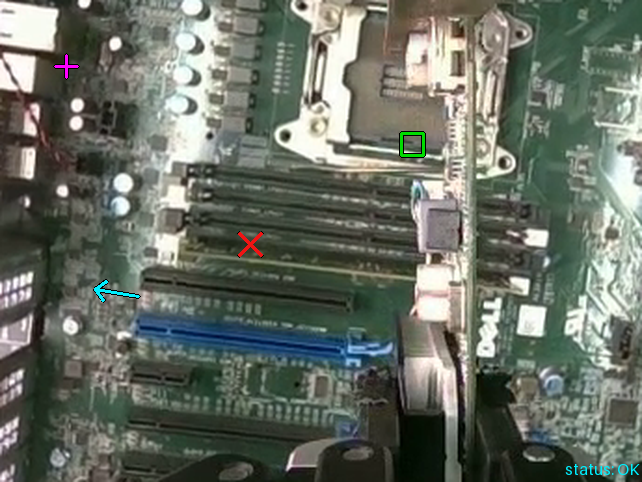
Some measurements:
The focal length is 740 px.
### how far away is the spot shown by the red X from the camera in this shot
Roughly 32 centimetres.

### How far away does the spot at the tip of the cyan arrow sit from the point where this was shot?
It's roughly 33 centimetres from the lens.

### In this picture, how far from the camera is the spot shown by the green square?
31 centimetres.

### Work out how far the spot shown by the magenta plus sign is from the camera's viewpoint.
That's 32 centimetres.

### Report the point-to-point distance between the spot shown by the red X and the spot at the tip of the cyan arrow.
It's about 7 centimetres.

